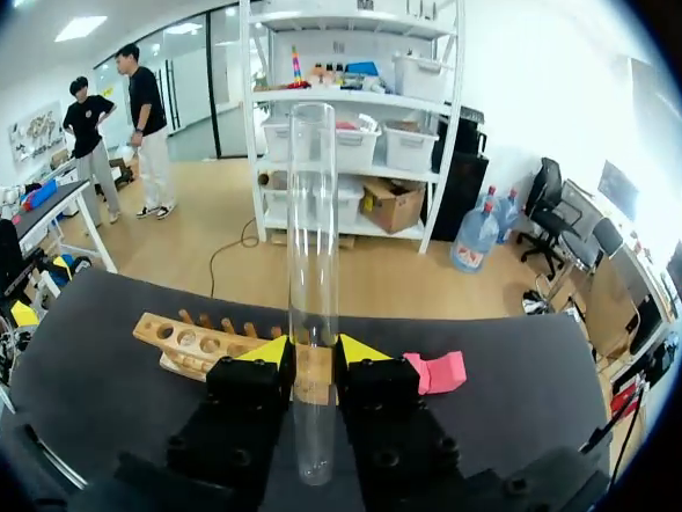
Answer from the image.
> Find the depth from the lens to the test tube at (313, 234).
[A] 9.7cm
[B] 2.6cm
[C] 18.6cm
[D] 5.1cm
A
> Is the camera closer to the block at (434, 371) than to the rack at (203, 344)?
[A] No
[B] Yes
A
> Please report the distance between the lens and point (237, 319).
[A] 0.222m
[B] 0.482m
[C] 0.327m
C
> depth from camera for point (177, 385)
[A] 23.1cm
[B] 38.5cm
A
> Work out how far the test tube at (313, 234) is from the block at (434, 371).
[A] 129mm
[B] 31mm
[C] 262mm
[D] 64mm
C
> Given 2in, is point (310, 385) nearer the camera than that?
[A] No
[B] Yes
A
